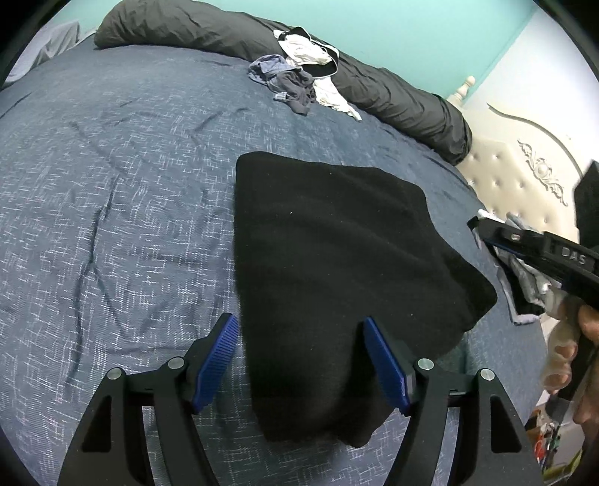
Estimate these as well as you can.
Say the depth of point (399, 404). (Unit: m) roughly 0.065m
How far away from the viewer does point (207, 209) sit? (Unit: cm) roughly 19.4cm
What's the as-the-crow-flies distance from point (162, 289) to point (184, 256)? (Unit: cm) roughly 3.2cm
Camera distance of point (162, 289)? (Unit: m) roughly 0.145m
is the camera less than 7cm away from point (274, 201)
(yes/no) no
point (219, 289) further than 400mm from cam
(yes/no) no
